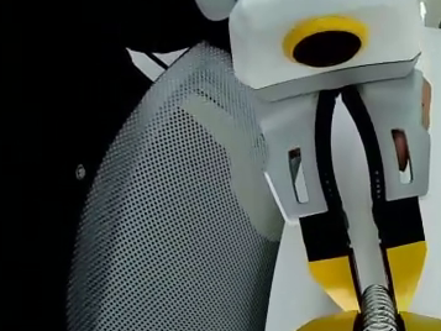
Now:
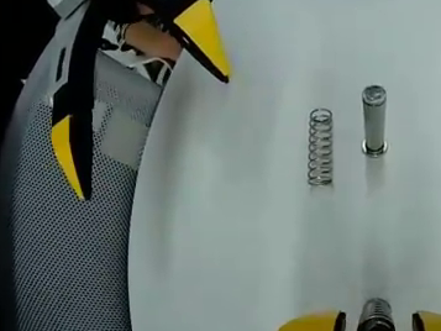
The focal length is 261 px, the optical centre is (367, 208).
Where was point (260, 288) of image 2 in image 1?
hidden
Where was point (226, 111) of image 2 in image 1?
hidden
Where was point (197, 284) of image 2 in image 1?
hidden
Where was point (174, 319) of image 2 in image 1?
out of view
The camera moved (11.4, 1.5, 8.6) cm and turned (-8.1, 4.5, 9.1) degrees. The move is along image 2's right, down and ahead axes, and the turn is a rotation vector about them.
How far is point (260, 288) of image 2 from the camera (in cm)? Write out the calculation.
Match in image 1: hidden, so can't triangulate
Depth by eye: about 15.1 cm
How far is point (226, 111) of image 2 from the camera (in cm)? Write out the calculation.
Match in image 1: hidden, so can't triangulate
Depth by eye: about 18.9 cm
